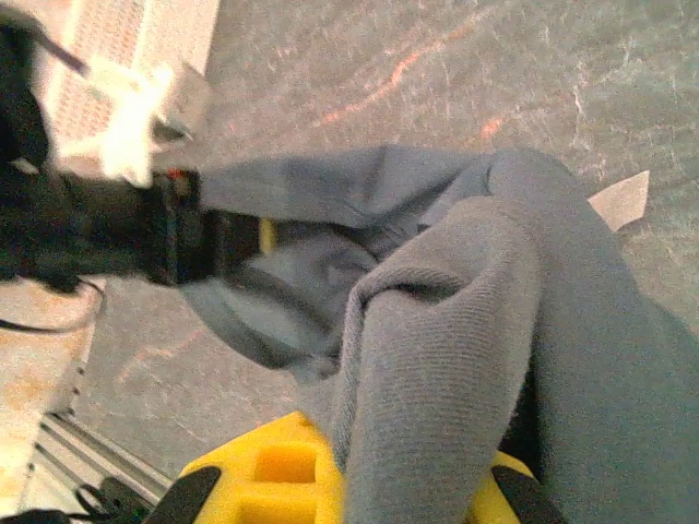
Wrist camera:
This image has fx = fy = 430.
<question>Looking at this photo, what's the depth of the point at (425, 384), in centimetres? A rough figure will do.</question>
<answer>Approx. 7 cm</answer>
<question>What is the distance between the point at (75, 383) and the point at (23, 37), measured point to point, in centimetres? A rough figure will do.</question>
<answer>Approx. 61 cm</answer>
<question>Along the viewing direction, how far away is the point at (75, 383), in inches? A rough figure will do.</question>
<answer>Approx. 25 in</answer>
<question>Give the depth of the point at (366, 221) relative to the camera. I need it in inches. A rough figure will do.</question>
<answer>Approx. 12 in</answer>
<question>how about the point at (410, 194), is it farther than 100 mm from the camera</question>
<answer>Yep</answer>
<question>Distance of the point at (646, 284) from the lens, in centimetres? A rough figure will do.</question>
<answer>Approx. 25 cm</answer>
